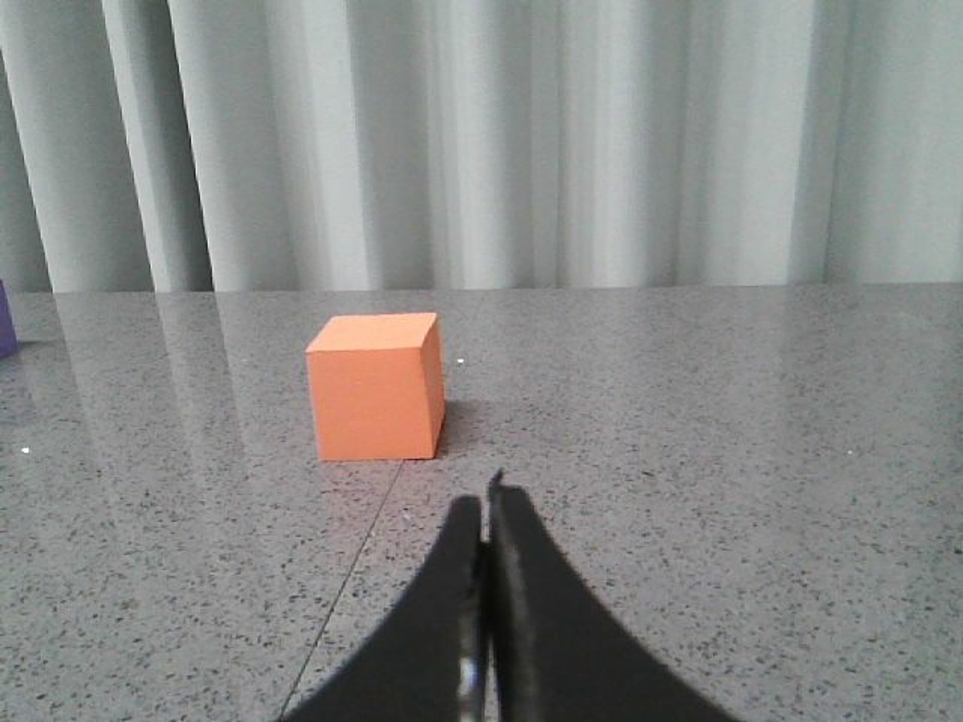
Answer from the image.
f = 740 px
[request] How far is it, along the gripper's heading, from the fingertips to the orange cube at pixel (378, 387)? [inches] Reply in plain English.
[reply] Looking down the gripper's axis, the fingertips are behind the orange cube at pixel (378, 387) by 9.6 inches.
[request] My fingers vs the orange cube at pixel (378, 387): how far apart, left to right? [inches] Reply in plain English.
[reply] The left/right gap between the gripper fingers and the orange cube at pixel (378, 387) measures 2.1 inches left.
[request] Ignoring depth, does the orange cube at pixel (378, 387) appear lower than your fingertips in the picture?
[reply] No.
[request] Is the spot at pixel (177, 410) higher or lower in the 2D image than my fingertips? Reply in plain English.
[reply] In the 2D image, the spot at pixel (177, 410) appears higher than the fingertips.
